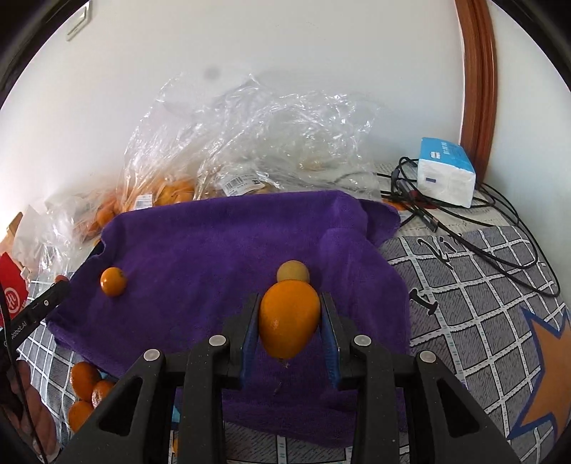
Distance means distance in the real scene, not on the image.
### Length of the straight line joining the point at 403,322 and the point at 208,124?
35.9 cm.

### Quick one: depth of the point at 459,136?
32.8 cm.

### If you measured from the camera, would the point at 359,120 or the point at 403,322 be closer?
The point at 403,322.

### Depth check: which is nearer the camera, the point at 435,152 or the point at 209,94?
The point at 435,152.

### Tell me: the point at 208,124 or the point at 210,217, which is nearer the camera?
The point at 210,217.

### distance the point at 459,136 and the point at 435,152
20.3 cm.

